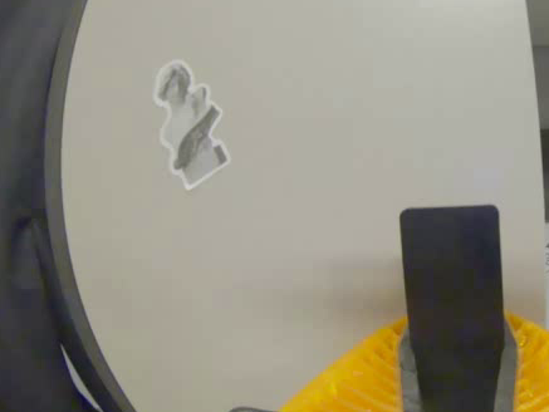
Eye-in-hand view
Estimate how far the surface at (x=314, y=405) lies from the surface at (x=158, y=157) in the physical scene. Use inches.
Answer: 5.4 inches.
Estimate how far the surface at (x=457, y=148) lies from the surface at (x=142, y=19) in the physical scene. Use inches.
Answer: 7.1 inches.
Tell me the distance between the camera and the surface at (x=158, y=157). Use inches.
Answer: 7.5 inches.
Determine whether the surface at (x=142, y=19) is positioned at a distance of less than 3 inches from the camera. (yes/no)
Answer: No.
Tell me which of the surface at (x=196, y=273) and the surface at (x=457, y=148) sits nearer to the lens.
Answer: The surface at (x=457, y=148).
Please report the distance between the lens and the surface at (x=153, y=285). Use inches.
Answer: 7.9 inches.
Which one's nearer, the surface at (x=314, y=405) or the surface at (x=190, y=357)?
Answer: The surface at (x=314, y=405).
